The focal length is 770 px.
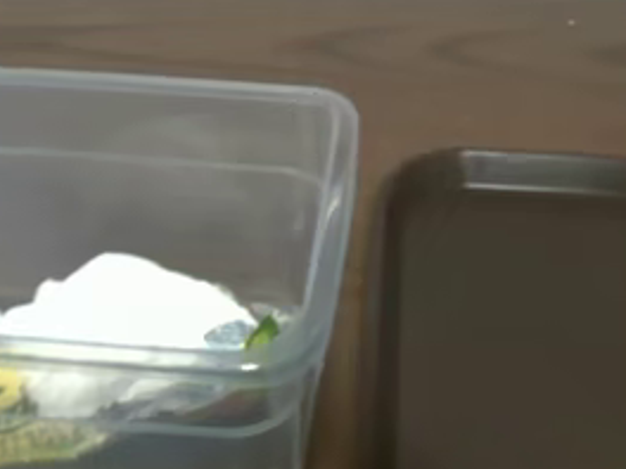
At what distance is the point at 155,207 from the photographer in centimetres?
31.4

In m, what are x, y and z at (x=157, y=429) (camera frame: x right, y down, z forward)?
(-0.041, 0.052, 0.205)

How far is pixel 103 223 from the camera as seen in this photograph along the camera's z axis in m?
0.325

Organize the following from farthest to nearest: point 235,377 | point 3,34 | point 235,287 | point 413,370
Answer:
point 3,34, point 235,287, point 413,370, point 235,377

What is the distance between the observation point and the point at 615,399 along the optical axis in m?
0.289

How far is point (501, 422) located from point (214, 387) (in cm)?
13.6

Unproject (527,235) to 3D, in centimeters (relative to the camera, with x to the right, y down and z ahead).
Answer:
(10.2, 0.1, 36.4)

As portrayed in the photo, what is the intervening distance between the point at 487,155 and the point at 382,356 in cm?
14.1

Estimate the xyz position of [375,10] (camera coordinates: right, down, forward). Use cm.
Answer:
(4.6, -16.5, 56.6)

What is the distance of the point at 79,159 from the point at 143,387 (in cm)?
14.2

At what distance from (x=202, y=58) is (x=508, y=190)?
0.753 feet

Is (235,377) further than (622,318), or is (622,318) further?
(622,318)

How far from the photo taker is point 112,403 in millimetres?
196

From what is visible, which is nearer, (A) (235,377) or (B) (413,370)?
(A) (235,377)

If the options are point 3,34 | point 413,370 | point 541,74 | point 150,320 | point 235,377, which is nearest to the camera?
point 235,377

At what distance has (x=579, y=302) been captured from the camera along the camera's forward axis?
329mm

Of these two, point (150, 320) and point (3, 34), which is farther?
point (3, 34)

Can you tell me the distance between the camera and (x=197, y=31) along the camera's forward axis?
538 mm

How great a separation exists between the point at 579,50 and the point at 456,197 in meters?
0.198

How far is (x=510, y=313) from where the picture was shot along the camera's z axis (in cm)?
32.3

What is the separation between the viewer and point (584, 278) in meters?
0.340

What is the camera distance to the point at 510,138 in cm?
43.3

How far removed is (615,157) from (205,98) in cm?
22.6
